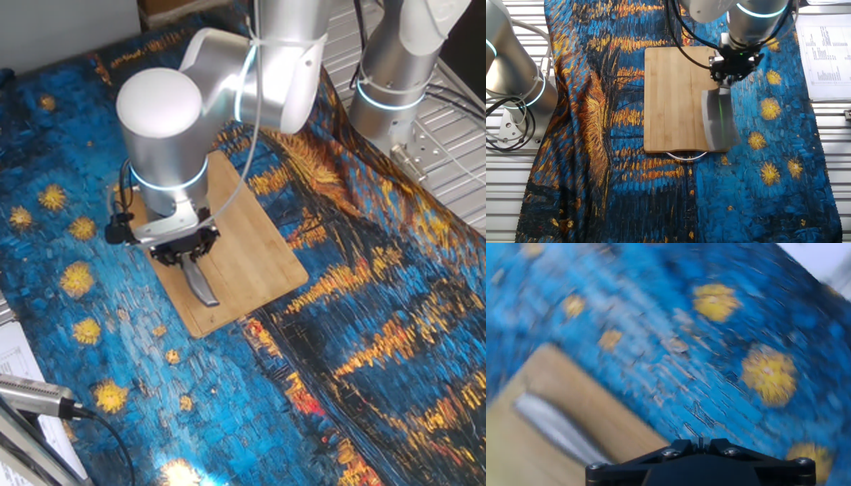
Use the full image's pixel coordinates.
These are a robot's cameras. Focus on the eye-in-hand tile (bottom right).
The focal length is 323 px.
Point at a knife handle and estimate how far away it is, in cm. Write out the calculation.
Location: (551, 422)
Endpoints: (553, 443), (572, 422)
Span in the image = sqrt((572 - 553)^2 + (443 - 422)^2) = 28 px
Actual span ≈ 2.7 cm
Distance from the camera = focal length * actual span / span in the image = 323 * 2.7 / 28 = 31.1 cm
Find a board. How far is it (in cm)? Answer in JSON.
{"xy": [512, 443], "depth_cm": 33.6}
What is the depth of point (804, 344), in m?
0.361
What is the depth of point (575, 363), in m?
0.355
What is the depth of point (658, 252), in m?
0.361
